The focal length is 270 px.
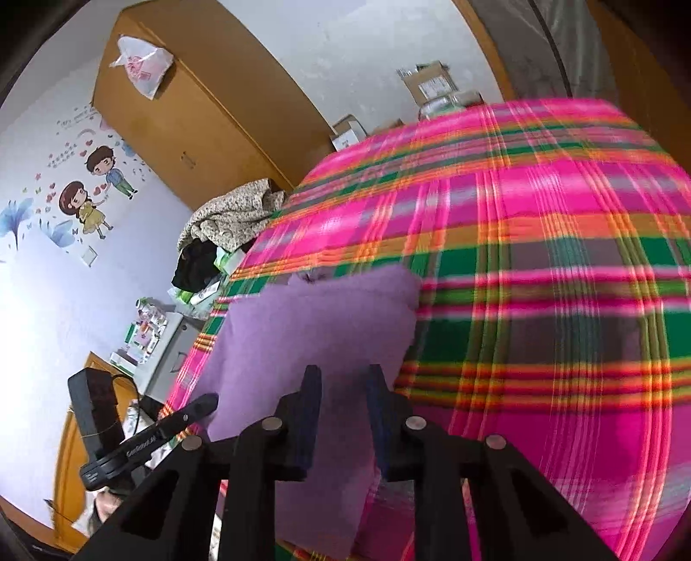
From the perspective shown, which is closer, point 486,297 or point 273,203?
point 486,297

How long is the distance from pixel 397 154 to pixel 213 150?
3.260 feet

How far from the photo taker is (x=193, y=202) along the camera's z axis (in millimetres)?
1383

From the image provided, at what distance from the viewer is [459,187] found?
0.892 ft

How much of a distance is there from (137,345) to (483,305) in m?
1.417

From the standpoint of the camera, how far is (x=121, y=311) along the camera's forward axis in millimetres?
1115

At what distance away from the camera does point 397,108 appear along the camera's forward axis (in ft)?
3.518

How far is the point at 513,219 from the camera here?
0.666 feet

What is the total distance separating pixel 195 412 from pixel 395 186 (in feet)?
1.247

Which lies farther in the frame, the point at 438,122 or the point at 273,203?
the point at 273,203

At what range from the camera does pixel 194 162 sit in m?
1.074

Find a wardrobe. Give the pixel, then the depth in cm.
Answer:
[194,112], 79.6 cm

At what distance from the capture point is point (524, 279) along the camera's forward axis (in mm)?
168

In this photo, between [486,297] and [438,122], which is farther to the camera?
[438,122]

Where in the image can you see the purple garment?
[320,328]

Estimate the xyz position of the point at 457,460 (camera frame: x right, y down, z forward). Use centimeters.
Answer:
(3.5, 4.8, 6.5)

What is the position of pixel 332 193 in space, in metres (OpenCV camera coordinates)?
(-0.019, -0.201, 0.458)

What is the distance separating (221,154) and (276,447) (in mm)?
1289

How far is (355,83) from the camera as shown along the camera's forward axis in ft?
3.362
